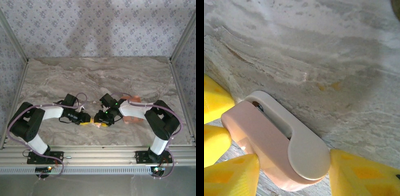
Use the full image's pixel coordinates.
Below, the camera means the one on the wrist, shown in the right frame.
Operator: Should the arm shift up or down, in the image from its camera, to be aimed at the stapler near [278, 151]?
A) down
B) up
Robot: B)
Operator: In the left-right direction, how far is the stapler near [278, 151] from the fingers?
Robot: 0.8 cm to the left
